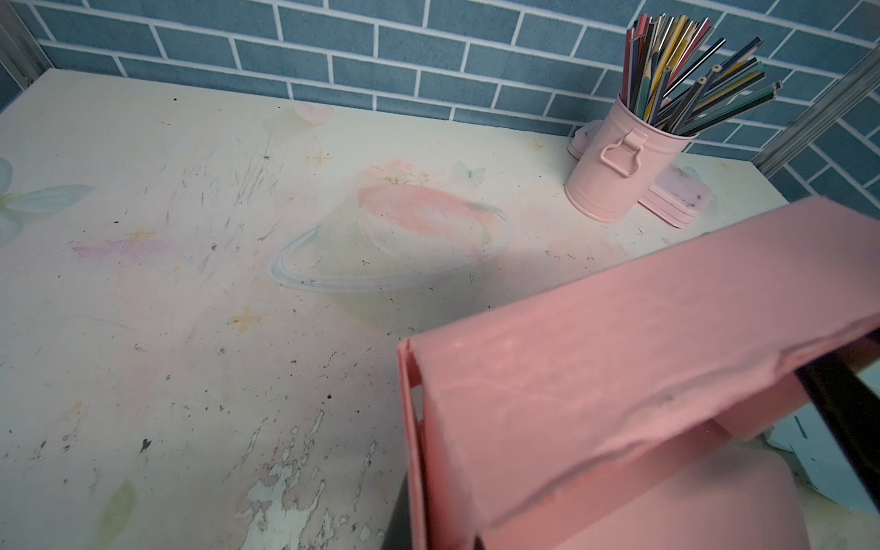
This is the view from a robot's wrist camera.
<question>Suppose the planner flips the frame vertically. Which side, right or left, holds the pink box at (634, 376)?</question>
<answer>right</answer>
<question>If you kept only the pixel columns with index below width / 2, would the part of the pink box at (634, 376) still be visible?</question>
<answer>no</answer>
